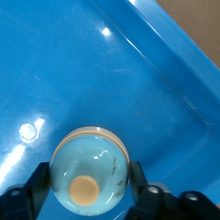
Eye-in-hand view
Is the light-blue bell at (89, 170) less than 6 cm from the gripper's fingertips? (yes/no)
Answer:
Yes
